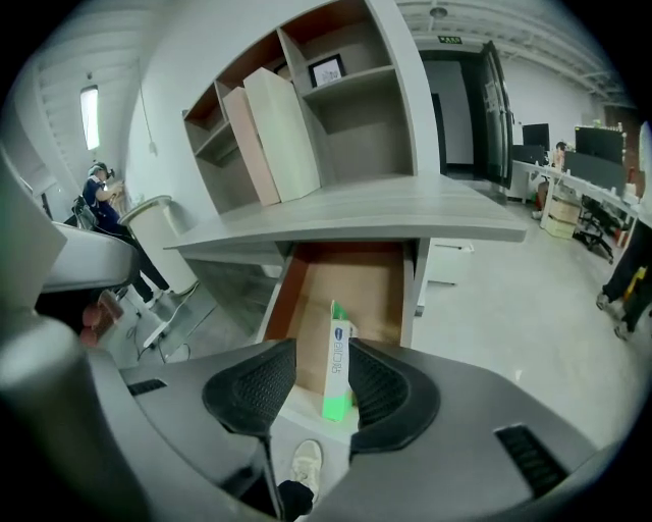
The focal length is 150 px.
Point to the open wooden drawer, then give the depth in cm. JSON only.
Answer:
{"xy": [371, 285], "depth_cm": 23.6}

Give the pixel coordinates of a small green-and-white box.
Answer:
(336, 358)

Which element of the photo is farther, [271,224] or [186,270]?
[186,270]

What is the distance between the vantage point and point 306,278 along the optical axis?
0.29 meters

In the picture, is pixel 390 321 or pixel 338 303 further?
pixel 338 303

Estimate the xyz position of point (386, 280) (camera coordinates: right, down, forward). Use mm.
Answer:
(96, 31, 231)

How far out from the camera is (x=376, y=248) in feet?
0.85

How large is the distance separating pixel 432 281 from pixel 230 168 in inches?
53.21

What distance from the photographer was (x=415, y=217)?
0.11 metres

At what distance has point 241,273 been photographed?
2.680 ft

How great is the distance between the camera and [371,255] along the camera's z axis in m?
0.26

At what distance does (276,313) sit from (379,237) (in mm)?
184

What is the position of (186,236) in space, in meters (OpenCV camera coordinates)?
(-0.540, -0.099, 0.481)

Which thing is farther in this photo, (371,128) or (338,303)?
(371,128)

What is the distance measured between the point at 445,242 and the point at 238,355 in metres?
0.96

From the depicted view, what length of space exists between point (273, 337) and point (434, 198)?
28.5 centimetres

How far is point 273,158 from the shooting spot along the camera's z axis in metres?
0.30

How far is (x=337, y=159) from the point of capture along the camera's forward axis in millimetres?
465

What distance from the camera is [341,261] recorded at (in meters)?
0.28
